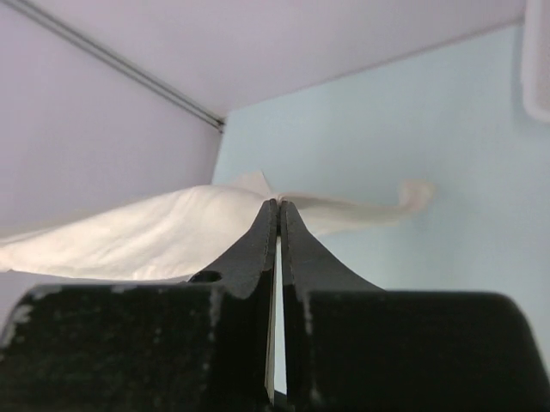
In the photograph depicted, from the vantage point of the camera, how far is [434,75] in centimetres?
63.4

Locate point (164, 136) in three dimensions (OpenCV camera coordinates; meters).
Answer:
(-0.328, -0.206, 0.961)

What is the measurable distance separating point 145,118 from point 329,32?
563 mm

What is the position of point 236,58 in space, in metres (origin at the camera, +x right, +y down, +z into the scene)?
(-0.084, -0.299, 0.668)

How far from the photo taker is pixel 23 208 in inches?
29.25

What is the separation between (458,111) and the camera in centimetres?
58.4

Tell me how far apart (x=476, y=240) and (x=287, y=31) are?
467 millimetres

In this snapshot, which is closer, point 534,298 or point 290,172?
point 534,298

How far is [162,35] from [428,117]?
20.70 inches

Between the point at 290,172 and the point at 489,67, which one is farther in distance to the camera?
the point at 290,172

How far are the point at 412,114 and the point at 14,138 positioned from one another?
85.5cm

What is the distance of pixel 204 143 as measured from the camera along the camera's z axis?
1.040 metres

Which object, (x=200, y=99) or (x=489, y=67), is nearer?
(x=489, y=67)

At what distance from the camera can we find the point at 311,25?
1.873 ft

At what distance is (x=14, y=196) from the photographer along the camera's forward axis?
2.400ft

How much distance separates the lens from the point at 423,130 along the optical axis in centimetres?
61.6

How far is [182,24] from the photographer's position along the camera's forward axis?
60.9 cm
